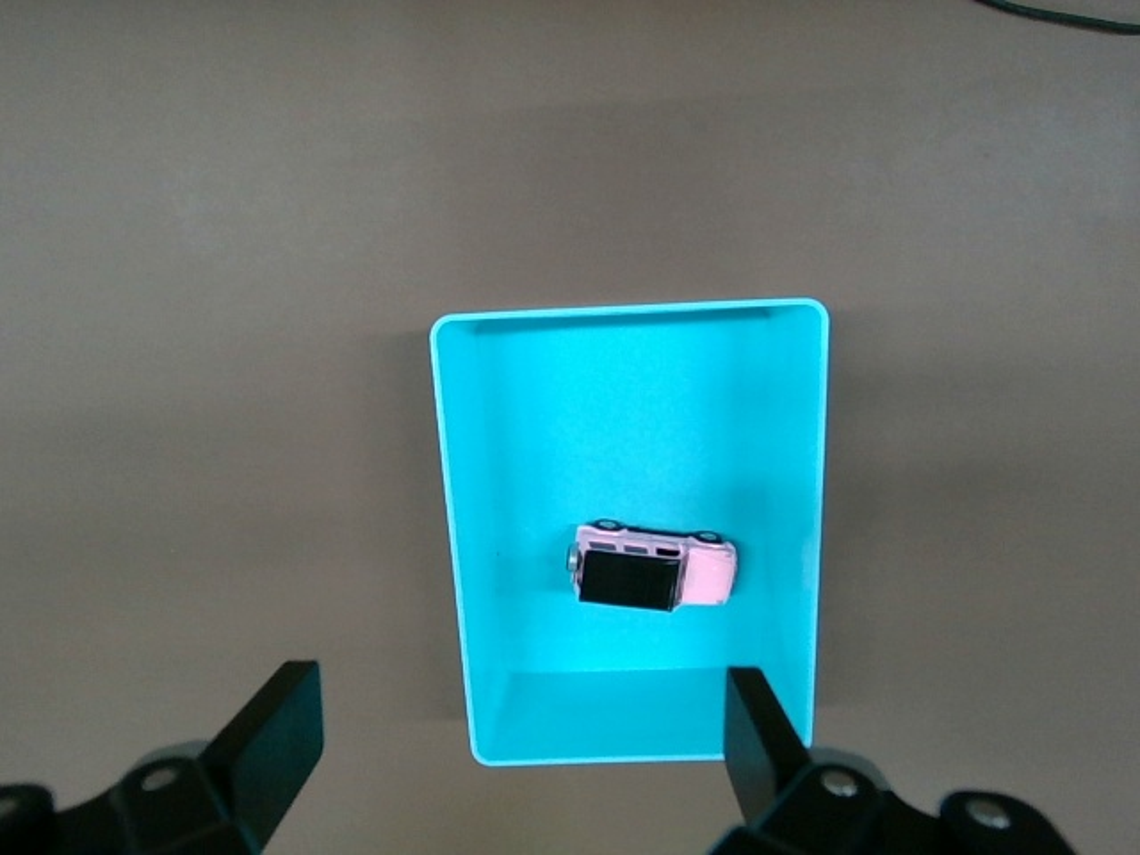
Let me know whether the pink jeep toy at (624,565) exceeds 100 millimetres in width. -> No.
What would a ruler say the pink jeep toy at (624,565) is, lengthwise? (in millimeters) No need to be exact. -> 125 millimetres, roughly.
